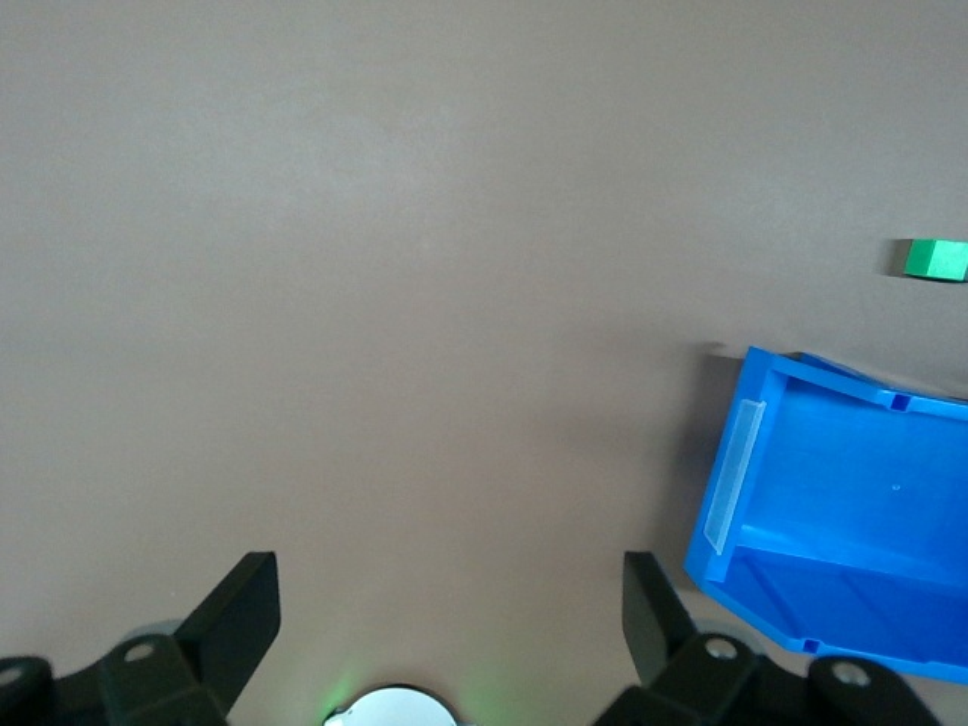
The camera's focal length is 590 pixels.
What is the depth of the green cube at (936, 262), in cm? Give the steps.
Actual span ≈ 3.6 cm
Edge pixels: (935, 279), (939, 240)
Span in pixels = √((939 − 935)² + (279 − 240)²) = 39 px
Depth = focal length × actual span / span in pixels = 590 × 3.6 / 39 = 54.5 cm
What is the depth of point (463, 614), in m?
0.679
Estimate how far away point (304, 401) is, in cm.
63.4
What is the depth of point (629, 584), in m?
0.142
